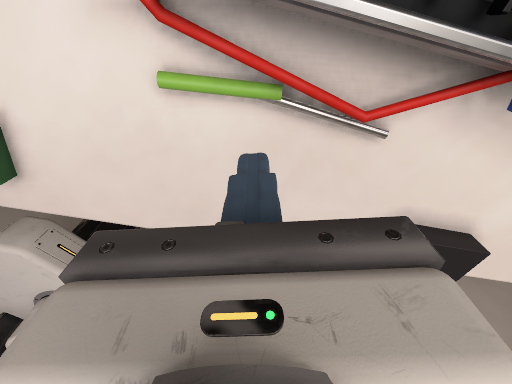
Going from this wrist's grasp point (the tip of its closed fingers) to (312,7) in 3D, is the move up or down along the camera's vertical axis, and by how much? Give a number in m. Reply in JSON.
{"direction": "up", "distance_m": 0.138}

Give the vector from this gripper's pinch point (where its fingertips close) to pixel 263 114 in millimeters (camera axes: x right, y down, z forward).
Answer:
(12, -88, 148)

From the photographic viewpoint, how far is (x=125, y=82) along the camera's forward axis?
0.288m

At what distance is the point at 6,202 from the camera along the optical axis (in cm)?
40.2

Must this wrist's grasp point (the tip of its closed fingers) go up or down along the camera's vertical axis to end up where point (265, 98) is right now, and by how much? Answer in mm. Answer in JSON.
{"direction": "up", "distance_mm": 98}

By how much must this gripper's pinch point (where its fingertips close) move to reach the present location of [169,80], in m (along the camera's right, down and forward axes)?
(-0.102, -0.114, 0.106)

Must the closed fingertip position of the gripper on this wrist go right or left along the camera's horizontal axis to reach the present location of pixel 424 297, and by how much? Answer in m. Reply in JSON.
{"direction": "right", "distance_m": 0.041}

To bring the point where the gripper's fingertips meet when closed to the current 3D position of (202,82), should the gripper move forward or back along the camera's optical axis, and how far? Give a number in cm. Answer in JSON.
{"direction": "forward", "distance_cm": 10.8}

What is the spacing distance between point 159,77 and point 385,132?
0.992 feet

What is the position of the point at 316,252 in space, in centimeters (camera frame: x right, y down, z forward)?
(1.8, 1.8, 6.7)

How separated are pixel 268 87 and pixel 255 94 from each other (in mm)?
18

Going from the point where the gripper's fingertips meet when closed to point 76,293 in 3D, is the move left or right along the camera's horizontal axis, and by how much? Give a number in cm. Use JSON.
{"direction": "left", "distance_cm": 4.6}

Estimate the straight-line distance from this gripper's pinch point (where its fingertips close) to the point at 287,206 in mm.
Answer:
254

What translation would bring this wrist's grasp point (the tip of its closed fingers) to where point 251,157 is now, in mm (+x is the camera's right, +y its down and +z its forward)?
(-2, -4, -12)

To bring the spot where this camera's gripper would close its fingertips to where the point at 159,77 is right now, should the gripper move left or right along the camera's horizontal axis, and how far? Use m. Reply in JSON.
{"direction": "left", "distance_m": 0.113}

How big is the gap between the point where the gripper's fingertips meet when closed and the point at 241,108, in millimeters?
173

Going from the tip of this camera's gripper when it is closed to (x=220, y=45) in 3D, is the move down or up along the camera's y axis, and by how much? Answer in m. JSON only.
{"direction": "up", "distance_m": 0.137}

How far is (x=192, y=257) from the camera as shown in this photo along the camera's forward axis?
6.8cm

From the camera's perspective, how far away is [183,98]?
0.299 m
